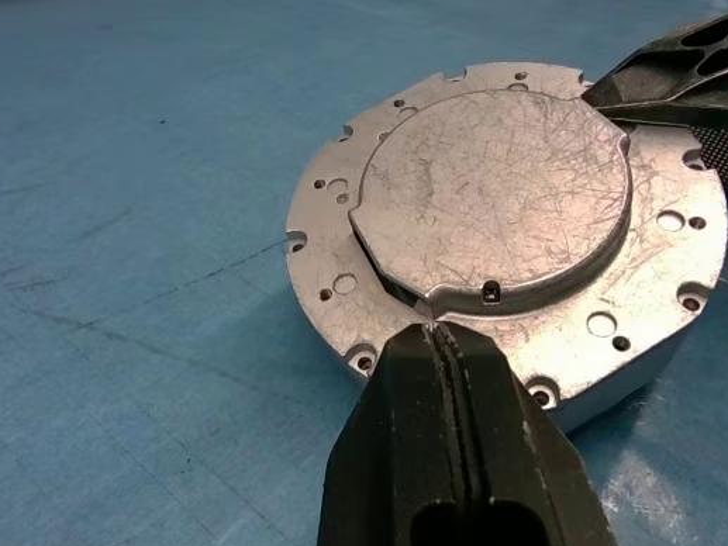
The spot at pixel [706, 359] is how far from the camera (meters)?
0.14 m

Quick one: depth of the spot at pixel [530, 123] (meters)?
0.13 m

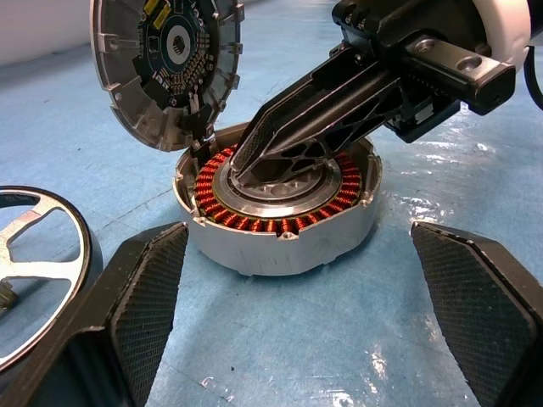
The spot at pixel [260, 71] is how far from the camera (meters)?
0.35 m

Quick one: depth of the spot at pixel [416, 49] (meters)?
0.11 m

